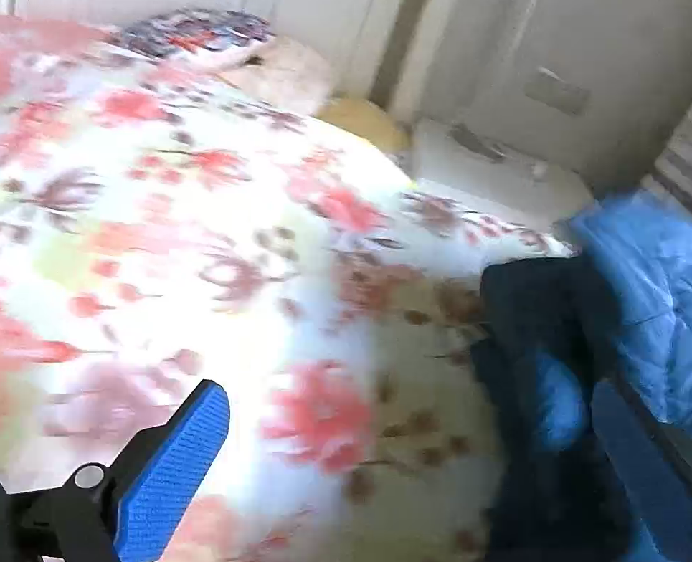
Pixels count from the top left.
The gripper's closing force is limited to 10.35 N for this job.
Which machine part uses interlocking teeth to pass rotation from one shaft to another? A gear
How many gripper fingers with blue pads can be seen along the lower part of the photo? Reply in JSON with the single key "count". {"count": 2}
Depth of the spot at 522,6 from the viewer, in mm? Answer in JSON. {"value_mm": 854}
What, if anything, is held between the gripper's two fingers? Nothing appears to be held
how far away is the floral bedspread at pixel 137,245 from the blue padded jacket at pixel 690,331
I need it in mm. Answer in JSON. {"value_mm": 337}
In this picture, how far from the camera is the blue padded jacket at pixel 690,331, in mm? Answer in JSON. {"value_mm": 203}
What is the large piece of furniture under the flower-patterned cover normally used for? Sleeping or resting
Please verify whether the lens is less than 140 millimeters from the floral bedspread at pixel 137,245. Answer in JSON. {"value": false}
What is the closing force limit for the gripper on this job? 10.35 N
